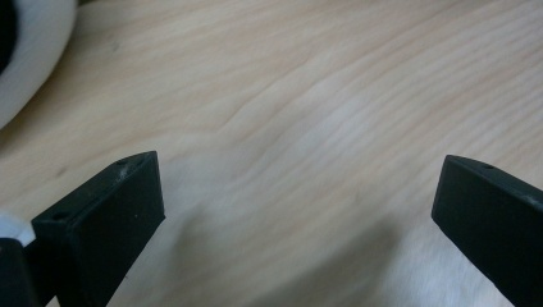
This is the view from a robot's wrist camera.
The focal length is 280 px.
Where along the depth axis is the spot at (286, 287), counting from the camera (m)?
It's roughly 0.099m from the lens.
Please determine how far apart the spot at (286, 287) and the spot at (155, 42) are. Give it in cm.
Looks like 13.4cm.
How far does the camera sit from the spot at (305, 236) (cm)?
The depth is 10.6cm.
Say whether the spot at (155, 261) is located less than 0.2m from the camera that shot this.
yes
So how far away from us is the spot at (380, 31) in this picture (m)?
Depth: 0.152m.
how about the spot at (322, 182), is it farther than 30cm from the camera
no
